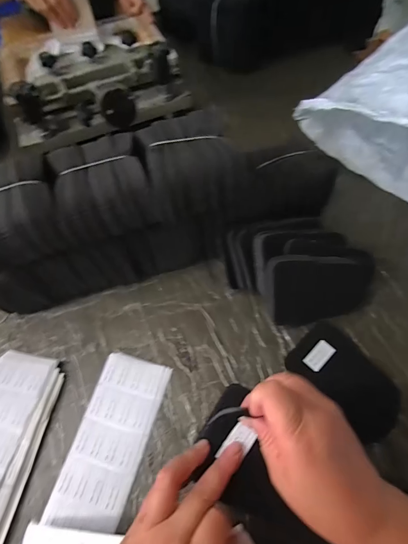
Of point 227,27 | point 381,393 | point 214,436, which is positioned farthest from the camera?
point 227,27

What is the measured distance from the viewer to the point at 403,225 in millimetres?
504

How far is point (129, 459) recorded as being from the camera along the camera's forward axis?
0.370 m

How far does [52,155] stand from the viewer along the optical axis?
0.401 meters

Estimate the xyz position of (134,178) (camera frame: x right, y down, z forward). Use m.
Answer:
(-0.083, -0.112, 0.366)

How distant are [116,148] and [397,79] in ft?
1.476

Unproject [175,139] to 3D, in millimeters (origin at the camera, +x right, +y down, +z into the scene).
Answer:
(-36, -172, 397)

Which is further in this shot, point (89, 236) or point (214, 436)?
point (89, 236)

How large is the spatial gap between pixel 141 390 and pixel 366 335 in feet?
1.046

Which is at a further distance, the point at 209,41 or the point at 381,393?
the point at 209,41

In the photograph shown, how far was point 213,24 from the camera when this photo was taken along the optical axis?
0.667 meters

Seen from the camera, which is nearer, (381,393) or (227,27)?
(381,393)

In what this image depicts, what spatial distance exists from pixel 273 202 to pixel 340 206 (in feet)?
0.468

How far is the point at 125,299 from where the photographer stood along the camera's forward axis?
0.480 metres

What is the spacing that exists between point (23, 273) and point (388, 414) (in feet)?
1.638

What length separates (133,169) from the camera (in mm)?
373

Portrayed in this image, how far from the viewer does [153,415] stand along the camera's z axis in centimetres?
39.4

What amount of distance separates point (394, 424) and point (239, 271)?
267mm

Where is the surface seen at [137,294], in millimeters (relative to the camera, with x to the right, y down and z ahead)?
(-106, 35, 484)

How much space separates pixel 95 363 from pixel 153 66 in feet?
1.817

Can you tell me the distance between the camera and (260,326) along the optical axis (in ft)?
1.457

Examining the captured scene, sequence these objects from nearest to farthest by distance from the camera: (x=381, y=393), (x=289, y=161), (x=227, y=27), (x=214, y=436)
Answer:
(x=214, y=436)
(x=381, y=393)
(x=289, y=161)
(x=227, y=27)

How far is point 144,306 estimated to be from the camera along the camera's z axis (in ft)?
1.553
